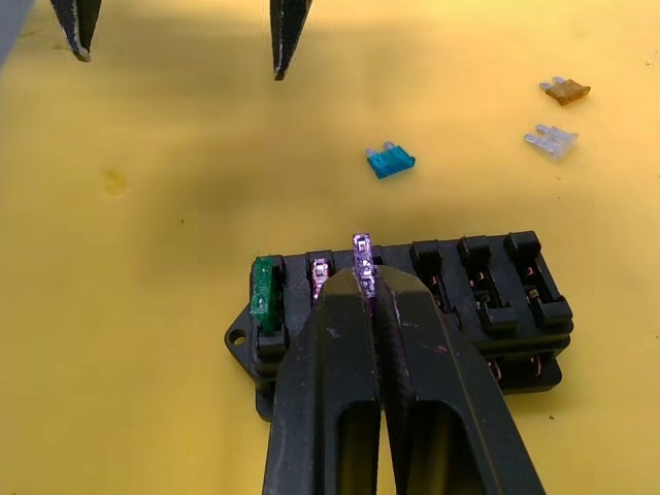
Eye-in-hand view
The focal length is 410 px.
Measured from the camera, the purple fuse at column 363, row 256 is 107 mm away.
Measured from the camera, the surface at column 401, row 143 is 187 mm away.
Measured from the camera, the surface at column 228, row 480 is 109 mm away.
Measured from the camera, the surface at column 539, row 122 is 197 mm away.
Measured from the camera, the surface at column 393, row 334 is 69 mm away.
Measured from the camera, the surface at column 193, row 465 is 111 mm away.
